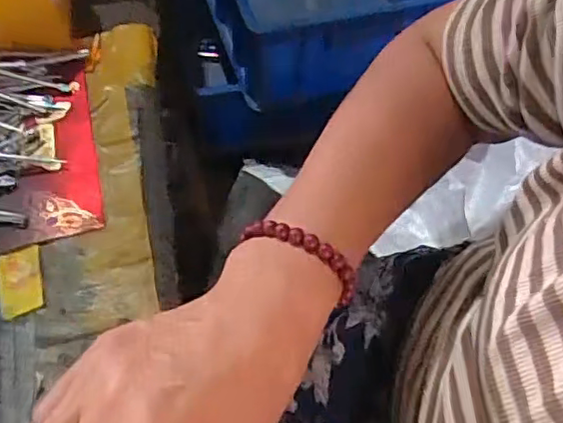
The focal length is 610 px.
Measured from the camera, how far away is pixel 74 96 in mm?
458

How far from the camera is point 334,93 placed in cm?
91.4

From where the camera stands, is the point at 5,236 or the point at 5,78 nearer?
the point at 5,236

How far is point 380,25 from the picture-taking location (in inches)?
30.69

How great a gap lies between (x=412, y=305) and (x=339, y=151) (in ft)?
0.711

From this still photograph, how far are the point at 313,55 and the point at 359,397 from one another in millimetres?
491

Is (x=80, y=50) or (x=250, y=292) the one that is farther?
(x=80, y=50)

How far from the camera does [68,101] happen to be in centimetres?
45.6

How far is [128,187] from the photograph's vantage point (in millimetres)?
410

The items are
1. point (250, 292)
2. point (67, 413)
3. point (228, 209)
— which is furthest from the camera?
point (228, 209)

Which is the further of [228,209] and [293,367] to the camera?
[228,209]

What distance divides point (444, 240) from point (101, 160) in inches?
19.43

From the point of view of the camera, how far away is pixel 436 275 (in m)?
0.516

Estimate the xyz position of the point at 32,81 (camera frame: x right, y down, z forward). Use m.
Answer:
(-0.186, -0.098, 0.455)

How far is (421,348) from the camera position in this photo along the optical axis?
18.12 inches

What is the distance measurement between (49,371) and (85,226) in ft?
0.306

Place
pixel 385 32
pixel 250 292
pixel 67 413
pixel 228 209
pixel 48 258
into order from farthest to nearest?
pixel 228 209
pixel 385 32
pixel 48 258
pixel 250 292
pixel 67 413

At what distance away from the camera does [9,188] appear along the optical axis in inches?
16.17

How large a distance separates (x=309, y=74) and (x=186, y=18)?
1.228ft

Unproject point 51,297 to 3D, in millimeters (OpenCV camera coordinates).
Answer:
(-135, 49, 368)

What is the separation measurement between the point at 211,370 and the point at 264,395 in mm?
26

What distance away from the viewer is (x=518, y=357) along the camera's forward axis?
0.910ft

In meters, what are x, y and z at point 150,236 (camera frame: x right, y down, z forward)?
(-0.083, 0.015, 0.389)
